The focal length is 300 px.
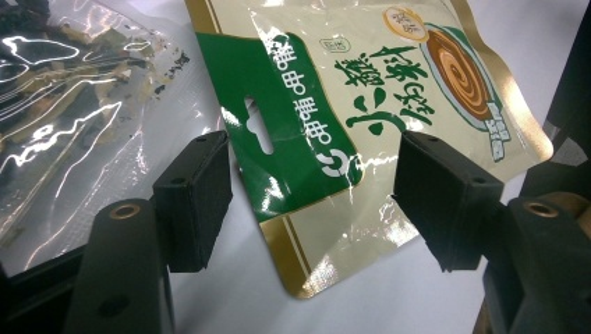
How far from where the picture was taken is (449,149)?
0.281 ft

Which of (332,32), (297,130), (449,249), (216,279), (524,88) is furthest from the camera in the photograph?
(524,88)

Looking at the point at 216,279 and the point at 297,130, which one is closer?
the point at 216,279

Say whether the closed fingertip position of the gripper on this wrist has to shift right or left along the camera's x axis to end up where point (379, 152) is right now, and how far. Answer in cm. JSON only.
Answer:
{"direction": "right", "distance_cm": 3.2}

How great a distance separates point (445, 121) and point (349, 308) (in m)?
0.100

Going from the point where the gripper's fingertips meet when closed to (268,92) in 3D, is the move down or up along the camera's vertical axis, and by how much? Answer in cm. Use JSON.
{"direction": "up", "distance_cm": 2.5}

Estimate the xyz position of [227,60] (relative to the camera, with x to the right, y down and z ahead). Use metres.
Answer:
(-0.026, -0.041, 0.117)

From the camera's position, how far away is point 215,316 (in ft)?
0.304

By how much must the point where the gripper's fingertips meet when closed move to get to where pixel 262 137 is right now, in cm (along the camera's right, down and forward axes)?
(-1.7, -0.7, 1.0)

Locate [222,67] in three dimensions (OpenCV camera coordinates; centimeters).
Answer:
(-2.8, -3.8, 11.5)

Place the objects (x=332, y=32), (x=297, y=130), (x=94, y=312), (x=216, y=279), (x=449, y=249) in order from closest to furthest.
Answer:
1. (x=94, y=312)
2. (x=449, y=249)
3. (x=216, y=279)
4. (x=297, y=130)
5. (x=332, y=32)

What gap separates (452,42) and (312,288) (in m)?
0.160

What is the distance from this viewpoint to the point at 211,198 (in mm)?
79

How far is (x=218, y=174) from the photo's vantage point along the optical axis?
0.085 meters

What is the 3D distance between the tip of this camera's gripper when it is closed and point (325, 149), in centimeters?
1.7

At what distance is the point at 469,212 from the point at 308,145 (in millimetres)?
65

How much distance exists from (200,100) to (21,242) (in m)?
0.067

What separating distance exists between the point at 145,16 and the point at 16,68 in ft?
0.175

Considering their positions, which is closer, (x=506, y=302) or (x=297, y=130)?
(x=506, y=302)

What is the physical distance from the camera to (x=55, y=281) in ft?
0.203

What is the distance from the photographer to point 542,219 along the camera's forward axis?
0.202ft

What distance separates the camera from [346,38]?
5.91 inches

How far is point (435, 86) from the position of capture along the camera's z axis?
15.4 cm

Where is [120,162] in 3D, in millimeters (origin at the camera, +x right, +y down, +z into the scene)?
(-53, -2, 91)

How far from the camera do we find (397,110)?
14.0 cm

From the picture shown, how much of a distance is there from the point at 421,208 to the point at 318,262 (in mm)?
43
